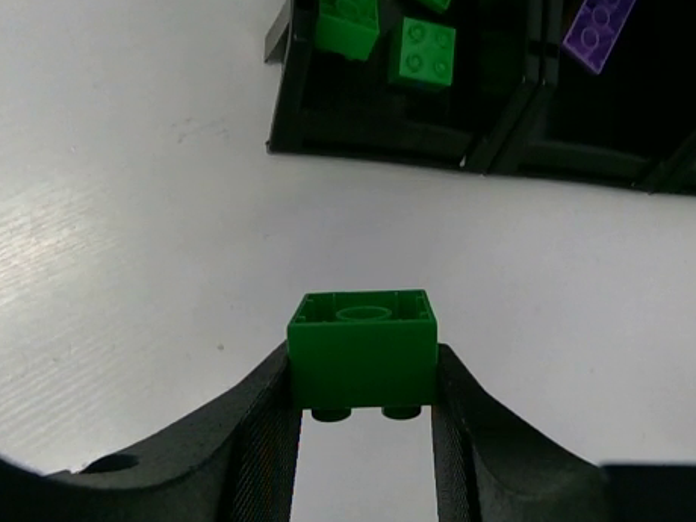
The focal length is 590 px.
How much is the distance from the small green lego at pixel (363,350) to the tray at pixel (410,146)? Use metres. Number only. 0.20
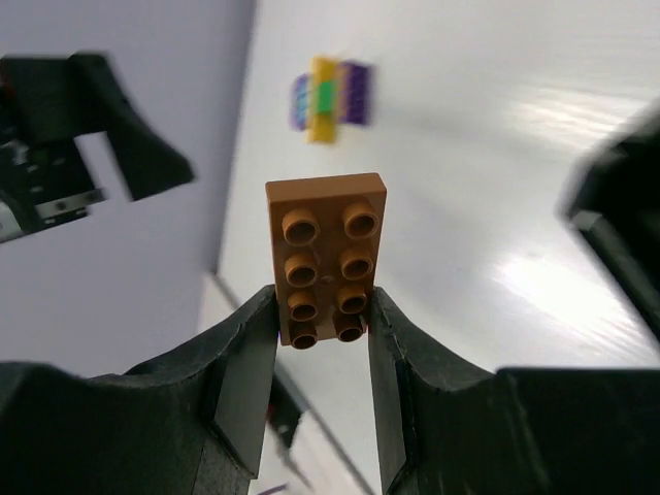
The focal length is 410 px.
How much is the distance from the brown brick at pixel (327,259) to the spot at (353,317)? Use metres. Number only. 0.03
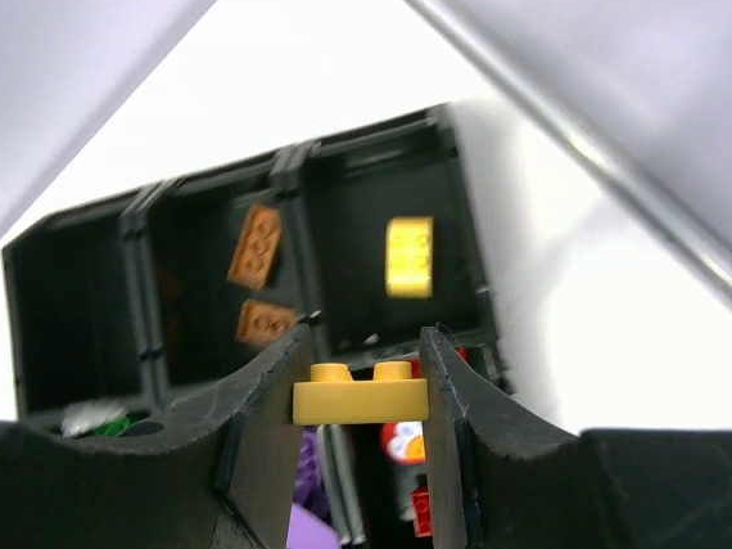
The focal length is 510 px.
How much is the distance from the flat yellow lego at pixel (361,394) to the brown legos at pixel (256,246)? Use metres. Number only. 0.32
